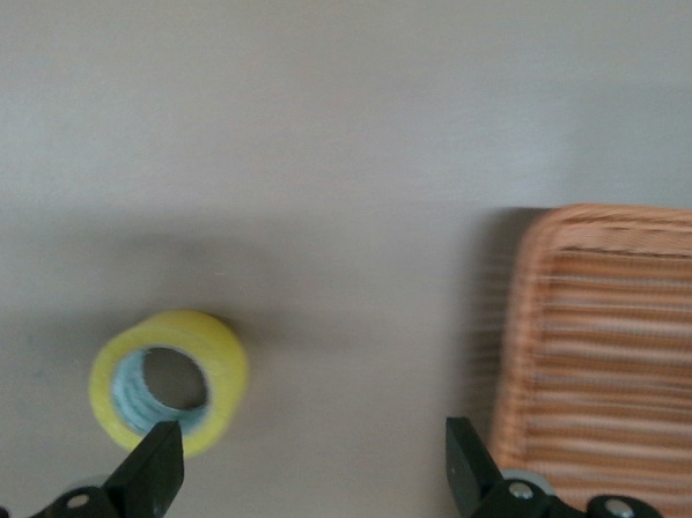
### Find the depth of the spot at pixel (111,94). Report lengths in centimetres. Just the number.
34.7

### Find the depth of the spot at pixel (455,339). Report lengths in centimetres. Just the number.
36.6

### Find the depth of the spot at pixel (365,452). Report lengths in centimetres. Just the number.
38.2

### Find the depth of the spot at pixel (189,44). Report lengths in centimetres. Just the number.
34.1

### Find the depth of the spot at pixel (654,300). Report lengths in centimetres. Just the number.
35.4

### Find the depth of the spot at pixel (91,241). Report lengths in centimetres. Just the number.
36.3

